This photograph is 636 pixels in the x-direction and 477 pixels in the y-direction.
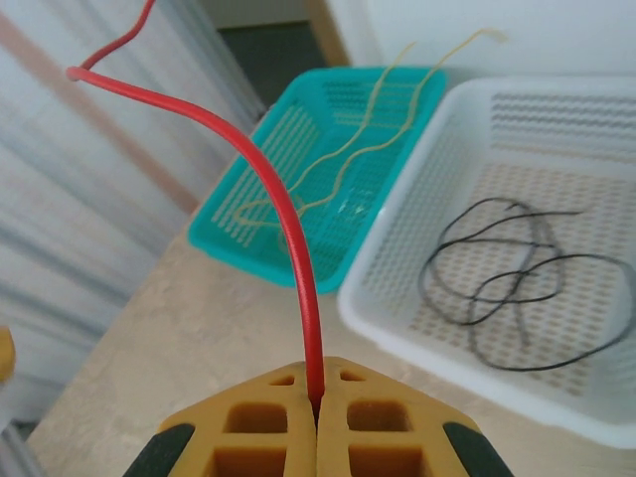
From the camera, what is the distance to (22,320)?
623mm

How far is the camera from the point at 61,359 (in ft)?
2.243

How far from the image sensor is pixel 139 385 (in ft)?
1.885

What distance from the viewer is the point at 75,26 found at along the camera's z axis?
582mm

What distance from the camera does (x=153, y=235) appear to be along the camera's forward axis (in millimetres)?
768

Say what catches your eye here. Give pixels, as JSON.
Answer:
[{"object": "red cable", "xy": [288, 214]}]

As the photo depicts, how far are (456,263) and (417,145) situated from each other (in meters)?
0.148

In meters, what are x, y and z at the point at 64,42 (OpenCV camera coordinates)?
(-0.374, -0.288, 0.577)

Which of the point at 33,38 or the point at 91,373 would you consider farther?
the point at 91,373

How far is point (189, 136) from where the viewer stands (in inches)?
30.64

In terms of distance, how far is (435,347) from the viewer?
1.402 ft

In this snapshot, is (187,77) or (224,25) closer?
(187,77)

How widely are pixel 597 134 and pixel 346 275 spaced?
328 mm

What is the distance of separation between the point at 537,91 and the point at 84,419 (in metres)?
0.758

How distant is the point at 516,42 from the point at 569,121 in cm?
14.7

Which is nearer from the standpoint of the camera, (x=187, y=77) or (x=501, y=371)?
(x=501, y=371)

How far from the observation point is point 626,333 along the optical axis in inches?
13.34

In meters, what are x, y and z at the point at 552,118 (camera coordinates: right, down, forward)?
(0.277, -0.138, 0.455)
